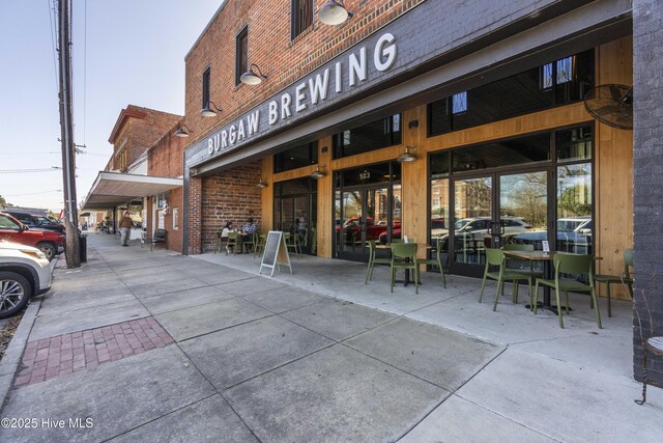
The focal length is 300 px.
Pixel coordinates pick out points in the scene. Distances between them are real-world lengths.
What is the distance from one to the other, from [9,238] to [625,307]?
1533 centimetres

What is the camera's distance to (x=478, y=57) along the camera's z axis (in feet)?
11.4

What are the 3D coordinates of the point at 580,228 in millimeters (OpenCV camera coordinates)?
(4346, 126, 5242)

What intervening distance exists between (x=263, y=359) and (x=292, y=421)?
0.96 metres

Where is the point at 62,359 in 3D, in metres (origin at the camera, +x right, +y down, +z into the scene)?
(-2.70, 1.38, 3.01)

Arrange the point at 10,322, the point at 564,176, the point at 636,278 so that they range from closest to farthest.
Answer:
1. the point at 636,278
2. the point at 10,322
3. the point at 564,176

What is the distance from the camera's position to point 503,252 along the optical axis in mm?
4465

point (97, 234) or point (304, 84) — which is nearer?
point (304, 84)

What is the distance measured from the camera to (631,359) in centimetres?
278

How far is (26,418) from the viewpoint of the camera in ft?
6.95

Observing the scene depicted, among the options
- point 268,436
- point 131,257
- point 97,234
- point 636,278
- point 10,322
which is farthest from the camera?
point 97,234

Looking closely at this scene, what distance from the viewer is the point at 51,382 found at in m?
2.59

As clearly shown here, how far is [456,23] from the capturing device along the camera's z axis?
346 centimetres

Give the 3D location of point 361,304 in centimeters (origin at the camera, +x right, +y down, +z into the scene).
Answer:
(45, 127, 462)

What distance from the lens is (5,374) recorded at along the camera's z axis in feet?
8.91

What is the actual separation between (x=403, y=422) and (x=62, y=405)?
8.23 feet

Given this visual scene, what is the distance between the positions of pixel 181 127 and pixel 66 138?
355cm

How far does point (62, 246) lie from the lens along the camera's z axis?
12.9 metres

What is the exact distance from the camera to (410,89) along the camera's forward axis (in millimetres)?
4176

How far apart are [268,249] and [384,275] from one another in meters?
2.84

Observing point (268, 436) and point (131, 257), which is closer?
point (268, 436)

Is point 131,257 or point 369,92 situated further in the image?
point 131,257

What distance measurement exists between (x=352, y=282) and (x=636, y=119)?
470 cm
